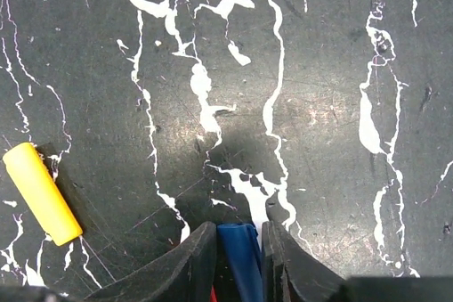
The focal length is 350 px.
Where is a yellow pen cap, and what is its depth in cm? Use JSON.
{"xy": [28, 171], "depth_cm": 13.5}
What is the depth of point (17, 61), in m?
0.140
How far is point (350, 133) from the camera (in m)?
0.153
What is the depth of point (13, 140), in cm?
14.3
